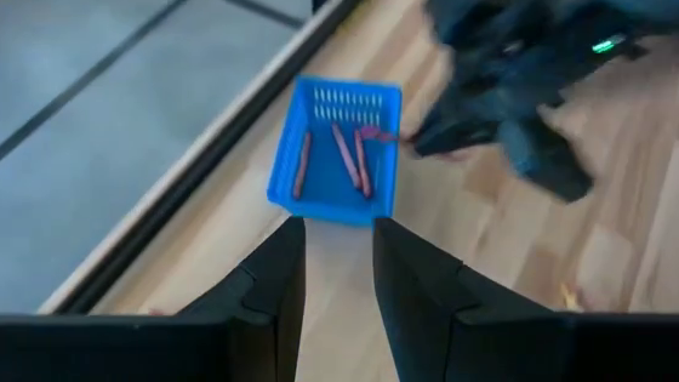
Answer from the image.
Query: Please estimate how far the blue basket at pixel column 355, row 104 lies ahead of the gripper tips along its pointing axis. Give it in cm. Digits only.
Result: 34.1
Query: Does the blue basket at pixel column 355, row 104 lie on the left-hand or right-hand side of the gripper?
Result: right
